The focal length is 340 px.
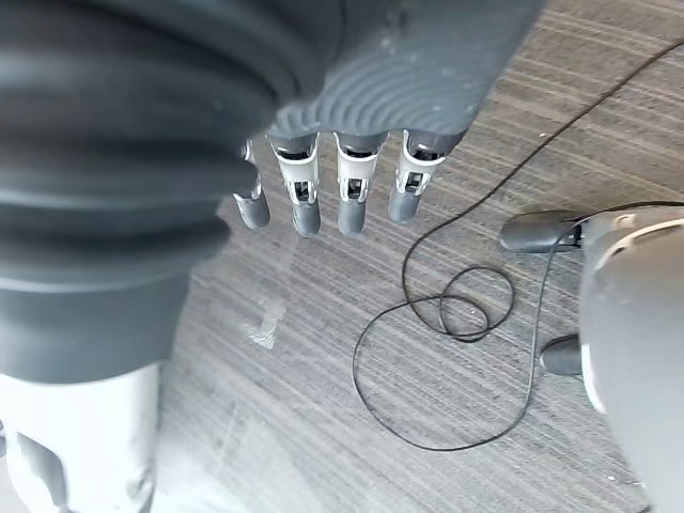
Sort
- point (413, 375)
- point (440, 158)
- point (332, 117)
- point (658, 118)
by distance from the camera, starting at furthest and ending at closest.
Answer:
1. point (413, 375)
2. point (658, 118)
3. point (440, 158)
4. point (332, 117)

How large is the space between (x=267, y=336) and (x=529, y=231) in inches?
22.88

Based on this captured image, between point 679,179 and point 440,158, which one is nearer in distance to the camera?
point 440,158

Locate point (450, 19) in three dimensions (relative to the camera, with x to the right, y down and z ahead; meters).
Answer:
(0.025, -0.050, 0.067)

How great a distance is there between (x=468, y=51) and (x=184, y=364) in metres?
1.07

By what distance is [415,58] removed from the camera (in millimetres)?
74

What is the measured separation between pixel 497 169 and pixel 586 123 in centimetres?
12.4

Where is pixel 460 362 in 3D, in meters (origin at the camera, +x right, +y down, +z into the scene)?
(0.246, 0.165, 0.619)

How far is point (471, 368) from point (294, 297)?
1.248 feet

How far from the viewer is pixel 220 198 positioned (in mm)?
69

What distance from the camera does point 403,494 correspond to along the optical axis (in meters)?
0.73

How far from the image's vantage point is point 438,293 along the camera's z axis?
0.61 meters

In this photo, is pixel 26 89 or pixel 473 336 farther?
pixel 473 336

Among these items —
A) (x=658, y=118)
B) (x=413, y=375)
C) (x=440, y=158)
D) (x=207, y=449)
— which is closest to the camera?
(x=440, y=158)

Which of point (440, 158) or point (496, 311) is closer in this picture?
point (440, 158)

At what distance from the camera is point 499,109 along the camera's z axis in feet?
1.69

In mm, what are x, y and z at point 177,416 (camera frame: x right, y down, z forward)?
(-471, 457, 1079)

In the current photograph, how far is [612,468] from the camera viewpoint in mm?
540

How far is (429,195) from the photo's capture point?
0.58 metres

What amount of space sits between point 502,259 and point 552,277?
74mm

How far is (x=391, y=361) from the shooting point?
67.8cm

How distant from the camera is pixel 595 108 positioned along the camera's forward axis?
47.5cm

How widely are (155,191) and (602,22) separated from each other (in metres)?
0.65
